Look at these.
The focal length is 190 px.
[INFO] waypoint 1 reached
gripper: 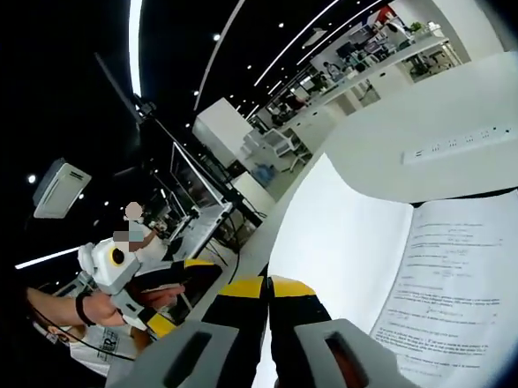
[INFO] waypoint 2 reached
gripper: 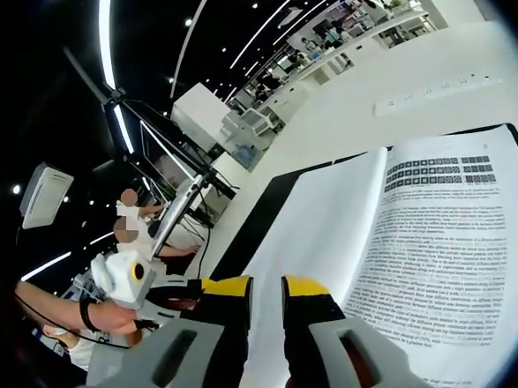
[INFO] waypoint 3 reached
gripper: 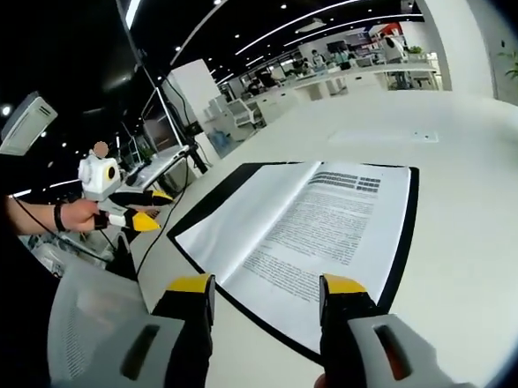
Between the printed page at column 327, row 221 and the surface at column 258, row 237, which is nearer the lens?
the printed page at column 327, row 221
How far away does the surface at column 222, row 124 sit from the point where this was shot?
3.825 m
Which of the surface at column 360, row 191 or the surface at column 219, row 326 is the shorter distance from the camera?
the surface at column 219, row 326
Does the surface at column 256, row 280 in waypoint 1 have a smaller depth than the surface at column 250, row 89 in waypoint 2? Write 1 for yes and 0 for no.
1
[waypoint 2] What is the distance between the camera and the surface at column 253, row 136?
3.555 m
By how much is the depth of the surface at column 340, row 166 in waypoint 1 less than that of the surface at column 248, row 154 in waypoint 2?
3.440 m
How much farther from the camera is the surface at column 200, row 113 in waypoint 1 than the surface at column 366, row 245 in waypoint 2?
4.150 m
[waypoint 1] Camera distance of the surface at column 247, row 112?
5.238 m
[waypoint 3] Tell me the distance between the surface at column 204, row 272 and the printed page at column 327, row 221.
0.208 m
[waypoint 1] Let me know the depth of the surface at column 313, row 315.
0.067 m
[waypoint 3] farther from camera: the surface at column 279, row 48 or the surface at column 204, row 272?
the surface at column 279, row 48
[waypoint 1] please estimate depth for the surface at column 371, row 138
0.483 m
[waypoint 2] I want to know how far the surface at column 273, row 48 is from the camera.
4.252 m
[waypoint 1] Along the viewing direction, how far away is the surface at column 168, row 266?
0.237 m
